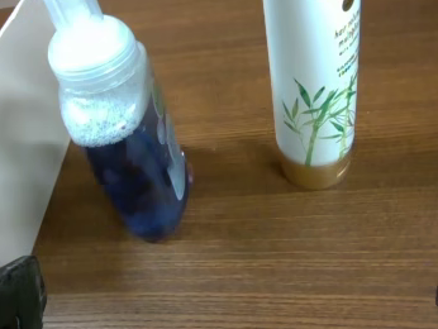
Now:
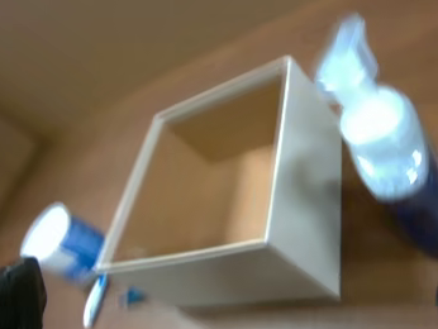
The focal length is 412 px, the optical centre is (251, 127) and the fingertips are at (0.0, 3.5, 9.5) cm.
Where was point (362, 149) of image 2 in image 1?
[69, 82]
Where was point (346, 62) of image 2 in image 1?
out of view
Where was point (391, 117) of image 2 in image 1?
[110, 47]
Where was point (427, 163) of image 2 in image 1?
[142, 109]
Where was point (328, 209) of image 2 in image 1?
[35, 174]
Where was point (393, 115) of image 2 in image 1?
[112, 45]
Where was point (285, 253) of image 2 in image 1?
out of view
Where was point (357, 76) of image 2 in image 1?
out of view
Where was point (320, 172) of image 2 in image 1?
[38, 132]
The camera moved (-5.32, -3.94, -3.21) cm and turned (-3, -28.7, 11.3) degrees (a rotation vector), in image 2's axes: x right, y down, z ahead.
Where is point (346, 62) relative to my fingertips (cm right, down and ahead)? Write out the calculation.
Same point in image 1: out of view, so can't triangulate
Estimated depth ≈ 22.0 cm
Right of the camera = (x − centre x) × depth / focal length = (346 − 251) × 22.0 / 412 = 5.1 cm
Down from the camera = (y − centre y) × depth / focal length = (62 − 127) × 22.0 / 412 = -3.5 cm
Offset = (right, down, depth) − fingertips = (5.1, -3.5, 22.0) − (0.0, 3.5, 9.5) = (5.1, -7.0, 12.5) cm
If I closed now, would that point be between the fingertips? no
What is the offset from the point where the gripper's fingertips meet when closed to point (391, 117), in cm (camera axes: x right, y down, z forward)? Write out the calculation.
Same point in image 1: (110, 47)
Lens distortion: small
Corrected for the turn = (110, 47) rotated by (3, 28.7, -11.3) degrees = (306, 37)
Shift in x = 306 − 391 = -85 px
Pixels from centre = 306 − 251 = 55 px
Depth = (focal length × move right − pixels from centre × move ahead) / shift = (412 × (-5.32) − 55 × (-3.21)) / (-85) = (-2191.84 − (-176.55)) / (-85) = -2015.29 / (-85) = 23.7 cm
Right of the camera = (x − centre x) × depth / focal length = (391 − 251) × 23.7 / 412 = 8.1 cm
Down from the camera = (y − centre y) × depth / focal length = (117 − 127) × 23.7 / 412 = -0.6 cm
Offset = (right, down, depth) − fingertips = (8.1, -0.6, 23.7) − (0.0, 3.5, 9.5) = (8.1, -4.1, 14.2) cm
If I closed now, would that point be between the fingertips? no
